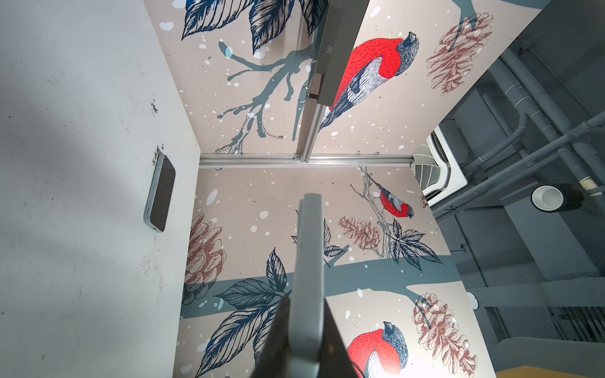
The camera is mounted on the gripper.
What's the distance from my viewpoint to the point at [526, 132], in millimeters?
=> 1699mm
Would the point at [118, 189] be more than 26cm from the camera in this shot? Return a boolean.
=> True
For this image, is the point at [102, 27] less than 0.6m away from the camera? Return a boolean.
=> True
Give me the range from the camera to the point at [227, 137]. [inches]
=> 31.0in
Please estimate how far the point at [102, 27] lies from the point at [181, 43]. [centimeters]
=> 22.7cm
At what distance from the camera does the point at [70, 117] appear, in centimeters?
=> 24.5cm
